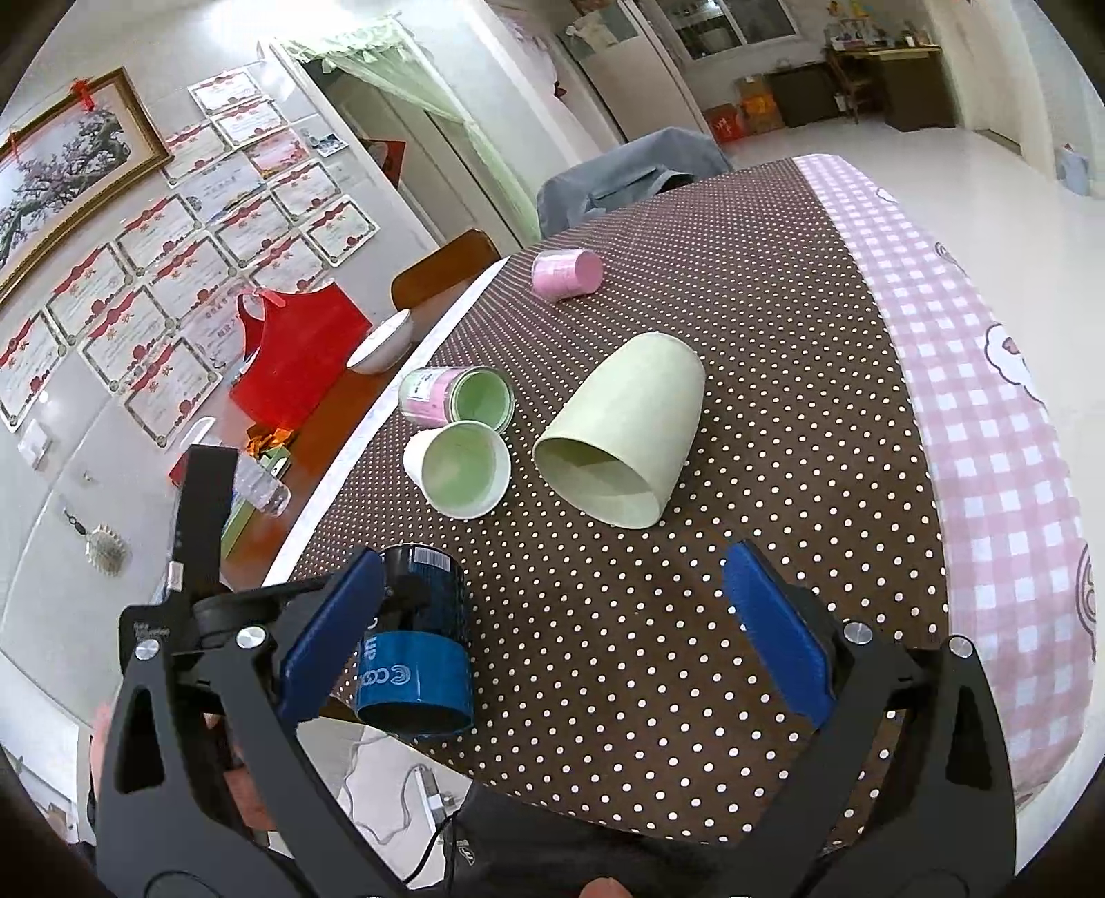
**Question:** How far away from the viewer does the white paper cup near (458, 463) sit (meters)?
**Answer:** That's 0.315 meters.

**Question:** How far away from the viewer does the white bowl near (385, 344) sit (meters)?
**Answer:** That's 0.743 meters.

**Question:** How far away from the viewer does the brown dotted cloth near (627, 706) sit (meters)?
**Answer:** That's 0.168 meters.

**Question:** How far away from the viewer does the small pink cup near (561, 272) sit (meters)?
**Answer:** That's 0.483 meters.

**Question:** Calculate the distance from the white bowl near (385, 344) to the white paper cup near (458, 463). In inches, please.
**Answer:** My estimate is 20.6 inches.

